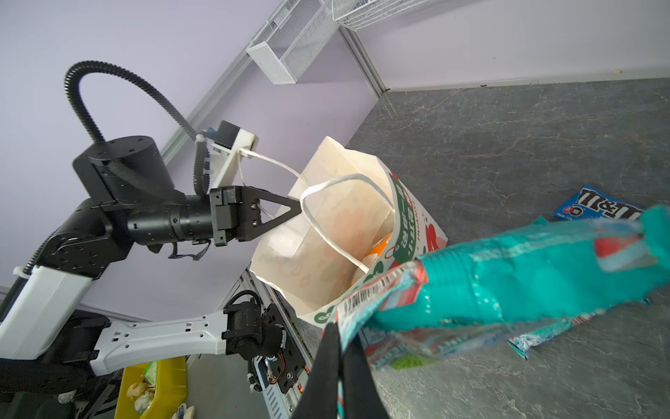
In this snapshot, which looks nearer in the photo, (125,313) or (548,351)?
(548,351)

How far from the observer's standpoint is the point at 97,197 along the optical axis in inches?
10.18

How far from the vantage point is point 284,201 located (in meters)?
0.323

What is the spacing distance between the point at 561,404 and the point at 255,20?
0.880 meters

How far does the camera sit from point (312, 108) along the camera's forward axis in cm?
77.4

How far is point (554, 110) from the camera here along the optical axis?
43.8cm

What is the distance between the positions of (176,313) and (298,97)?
733 millimetres

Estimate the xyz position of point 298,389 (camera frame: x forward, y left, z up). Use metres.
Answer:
(0.474, 0.081, -0.356)

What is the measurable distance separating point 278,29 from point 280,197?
52.4 centimetres

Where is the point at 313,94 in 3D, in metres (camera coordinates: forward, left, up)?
(0.760, 0.081, 0.324)

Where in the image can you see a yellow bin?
(152, 384)

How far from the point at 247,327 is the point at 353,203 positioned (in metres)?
0.322

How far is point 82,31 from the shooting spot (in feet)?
1.533

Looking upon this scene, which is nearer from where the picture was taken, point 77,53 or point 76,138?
point 77,53

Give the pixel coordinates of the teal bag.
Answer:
(526, 283)

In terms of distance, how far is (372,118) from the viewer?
80.6 cm

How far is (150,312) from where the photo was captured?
684 millimetres

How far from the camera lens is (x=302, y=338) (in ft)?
1.764

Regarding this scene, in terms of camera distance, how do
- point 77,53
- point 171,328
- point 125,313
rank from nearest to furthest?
point 171,328
point 77,53
point 125,313
